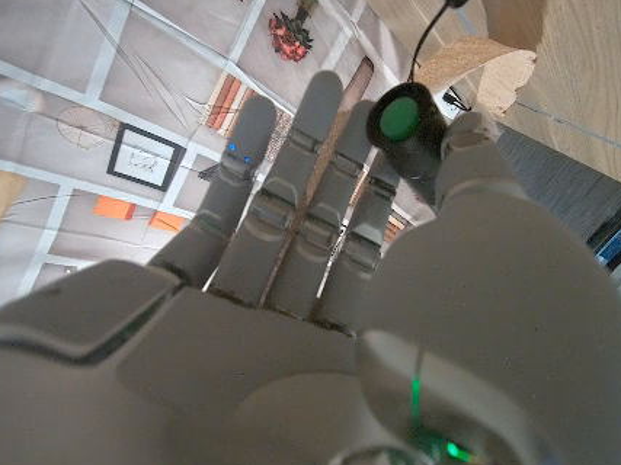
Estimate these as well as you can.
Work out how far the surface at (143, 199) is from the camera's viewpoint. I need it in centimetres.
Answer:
Approximately 65.9 cm.
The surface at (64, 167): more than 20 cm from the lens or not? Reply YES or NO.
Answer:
YES.
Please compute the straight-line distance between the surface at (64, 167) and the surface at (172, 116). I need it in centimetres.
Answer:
Approximately 19.4 cm.
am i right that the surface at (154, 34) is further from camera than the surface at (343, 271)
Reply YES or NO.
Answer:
YES.
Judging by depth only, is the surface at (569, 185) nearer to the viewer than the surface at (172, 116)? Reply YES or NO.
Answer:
NO.
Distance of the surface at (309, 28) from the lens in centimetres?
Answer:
Approximately 62.9 cm.
